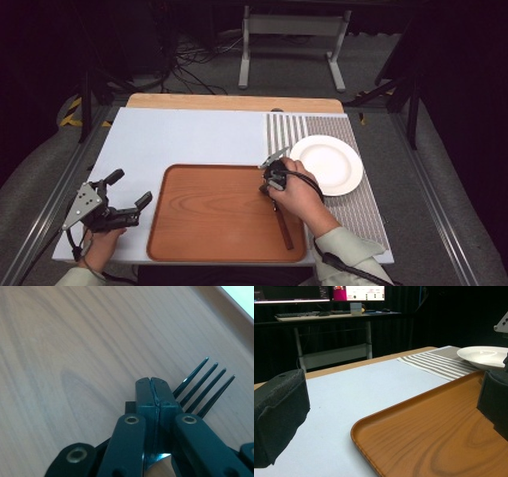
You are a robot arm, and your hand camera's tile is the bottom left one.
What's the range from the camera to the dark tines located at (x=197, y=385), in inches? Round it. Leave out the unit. 4
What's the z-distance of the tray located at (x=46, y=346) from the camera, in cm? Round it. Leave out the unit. 13
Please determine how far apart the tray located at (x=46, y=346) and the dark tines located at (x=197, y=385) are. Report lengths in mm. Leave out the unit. 111
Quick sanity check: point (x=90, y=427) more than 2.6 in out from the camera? Yes
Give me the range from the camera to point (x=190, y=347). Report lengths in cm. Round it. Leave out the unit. 12
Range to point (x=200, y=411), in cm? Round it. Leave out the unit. 11
